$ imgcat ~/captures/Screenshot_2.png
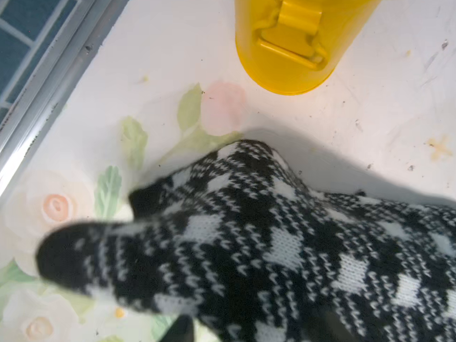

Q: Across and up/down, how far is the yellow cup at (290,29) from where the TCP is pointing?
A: 0.017 m to the right, then 0.098 m up
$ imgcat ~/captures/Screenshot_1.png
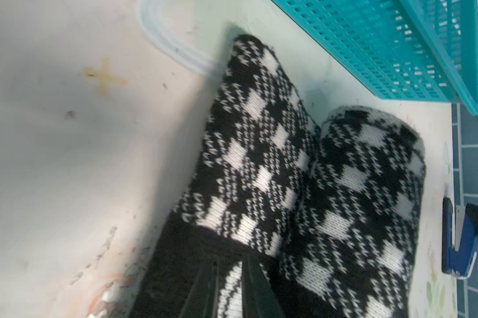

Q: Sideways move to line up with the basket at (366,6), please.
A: 0.115 m to the right
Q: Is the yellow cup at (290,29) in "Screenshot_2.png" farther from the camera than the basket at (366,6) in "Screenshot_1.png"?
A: no
